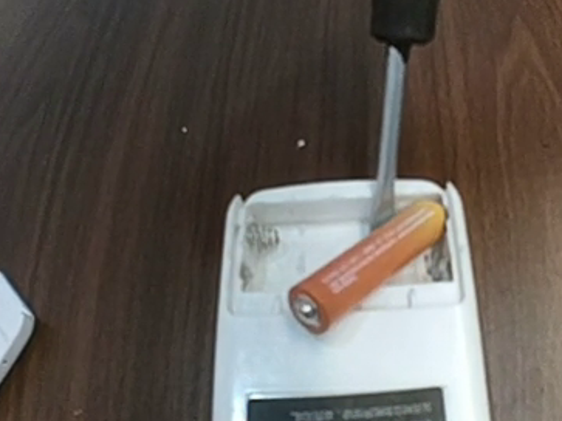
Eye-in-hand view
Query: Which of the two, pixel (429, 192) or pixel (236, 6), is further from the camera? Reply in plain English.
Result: Of pixel (429, 192) and pixel (236, 6), the one with the larger depth is pixel (236, 6).
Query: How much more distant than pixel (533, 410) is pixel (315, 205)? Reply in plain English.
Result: The depth of pixel (315, 205) exceeds that of pixel (533, 410) by 2.3 centimeters.
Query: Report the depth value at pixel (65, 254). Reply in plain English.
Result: In camera coordinates, pixel (65, 254) has a depth of 15.8 centimeters.
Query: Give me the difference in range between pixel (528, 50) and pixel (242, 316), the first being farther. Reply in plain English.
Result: The range offset of pixel (528, 50) beyond pixel (242, 316) is 3.9 centimeters.
